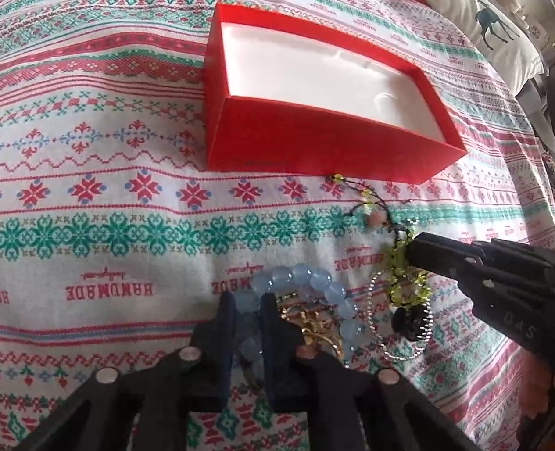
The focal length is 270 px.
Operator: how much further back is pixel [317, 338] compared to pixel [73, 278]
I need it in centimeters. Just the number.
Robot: 4.3
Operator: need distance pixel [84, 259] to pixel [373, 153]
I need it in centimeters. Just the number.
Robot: 15.8
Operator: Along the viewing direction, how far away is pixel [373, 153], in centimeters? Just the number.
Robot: 14.8
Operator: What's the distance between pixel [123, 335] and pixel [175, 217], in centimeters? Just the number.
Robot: 5.9
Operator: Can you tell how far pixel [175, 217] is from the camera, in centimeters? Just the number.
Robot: 11.9
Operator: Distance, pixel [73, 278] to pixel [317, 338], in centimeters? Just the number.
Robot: 11.9
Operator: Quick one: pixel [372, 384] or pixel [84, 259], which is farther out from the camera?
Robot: pixel [84, 259]
